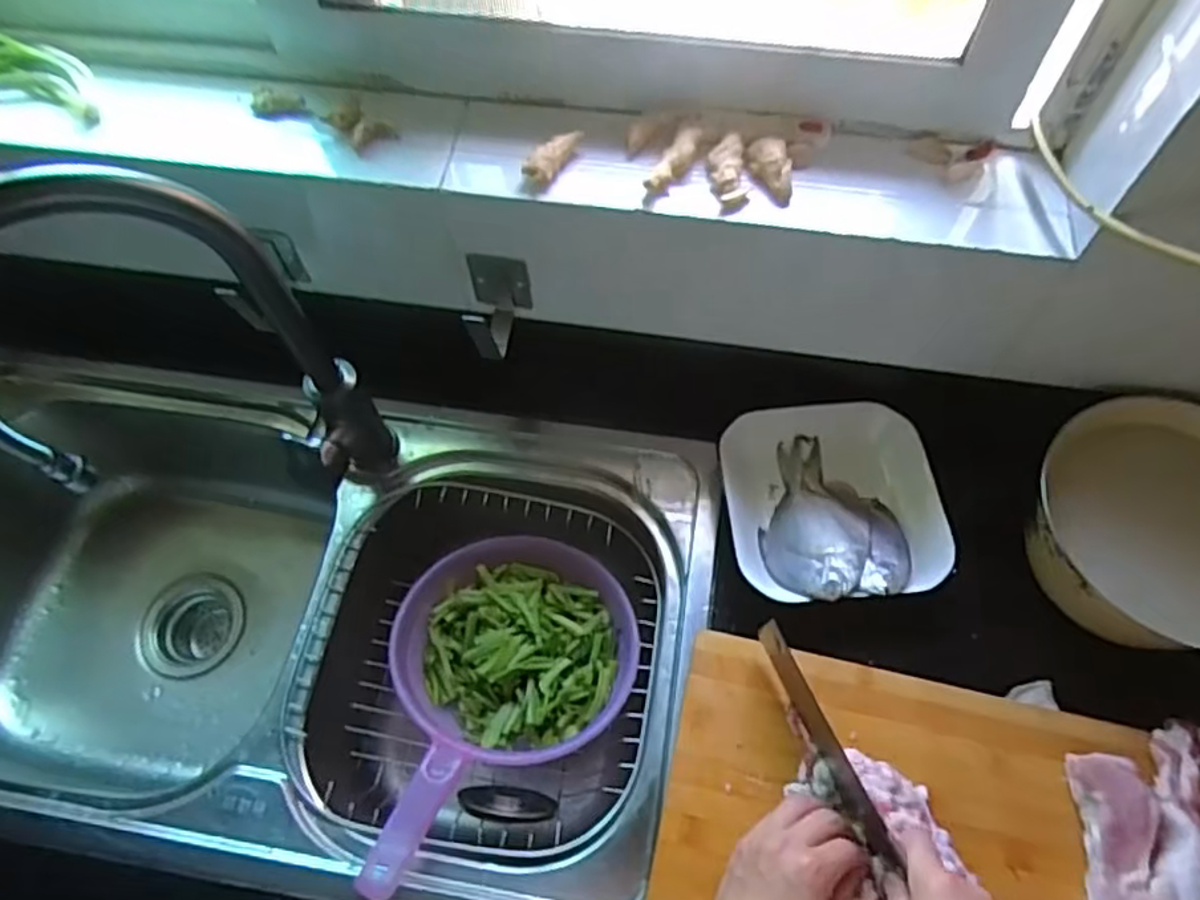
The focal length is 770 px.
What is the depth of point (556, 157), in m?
0.568
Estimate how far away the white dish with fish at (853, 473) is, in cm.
66.2
